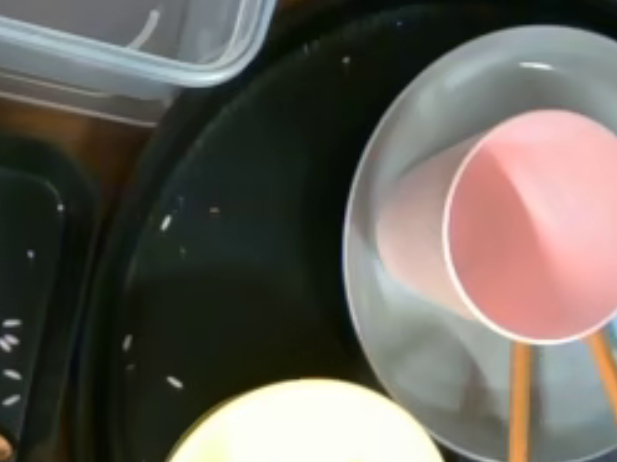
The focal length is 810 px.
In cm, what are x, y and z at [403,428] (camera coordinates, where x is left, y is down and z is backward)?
(-3.5, 7.4, -30.4)

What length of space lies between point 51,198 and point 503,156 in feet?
0.55

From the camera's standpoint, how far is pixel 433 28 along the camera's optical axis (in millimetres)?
361

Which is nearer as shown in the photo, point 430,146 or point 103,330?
point 103,330

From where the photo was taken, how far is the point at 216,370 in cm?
32.6

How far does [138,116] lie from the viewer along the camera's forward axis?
1.036 ft

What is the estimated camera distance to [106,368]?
0.31 m

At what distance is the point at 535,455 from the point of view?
359 mm

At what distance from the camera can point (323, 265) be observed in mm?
343

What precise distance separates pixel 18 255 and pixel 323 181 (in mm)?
127

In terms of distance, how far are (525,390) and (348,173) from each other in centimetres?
12.0

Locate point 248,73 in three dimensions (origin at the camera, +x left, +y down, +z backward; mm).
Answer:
(25, -62, -326)

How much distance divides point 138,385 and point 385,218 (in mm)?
123

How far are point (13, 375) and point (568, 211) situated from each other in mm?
214

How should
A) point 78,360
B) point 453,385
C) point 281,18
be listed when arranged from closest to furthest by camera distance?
1. point 78,360
2. point 281,18
3. point 453,385

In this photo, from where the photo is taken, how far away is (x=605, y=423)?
0.37 meters

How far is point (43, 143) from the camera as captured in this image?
30.4 centimetres

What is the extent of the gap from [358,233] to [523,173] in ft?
0.23

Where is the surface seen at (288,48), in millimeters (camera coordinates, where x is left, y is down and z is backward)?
(9, -73, -333)

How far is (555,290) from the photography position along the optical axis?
29.9 centimetres

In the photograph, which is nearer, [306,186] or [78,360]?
[78,360]

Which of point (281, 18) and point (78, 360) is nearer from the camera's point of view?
point (78, 360)

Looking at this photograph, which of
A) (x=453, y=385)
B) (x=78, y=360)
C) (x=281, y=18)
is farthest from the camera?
(x=453, y=385)
